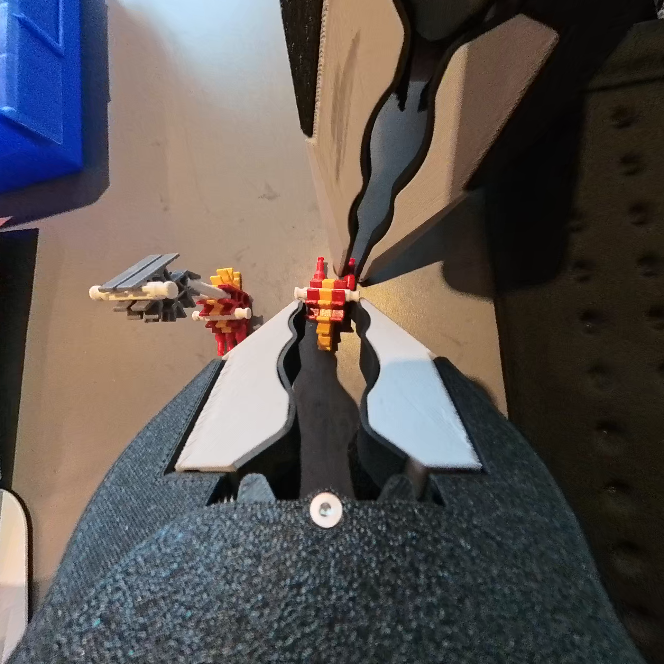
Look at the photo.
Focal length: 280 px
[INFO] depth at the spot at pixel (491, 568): 4.4 centimeters
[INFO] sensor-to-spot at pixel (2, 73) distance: 14.9 centimeters
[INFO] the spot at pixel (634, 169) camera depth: 11.6 centimeters
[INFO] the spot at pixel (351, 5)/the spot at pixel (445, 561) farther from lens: The spot at pixel (351, 5)
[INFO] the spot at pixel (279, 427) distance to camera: 7.1 centimeters
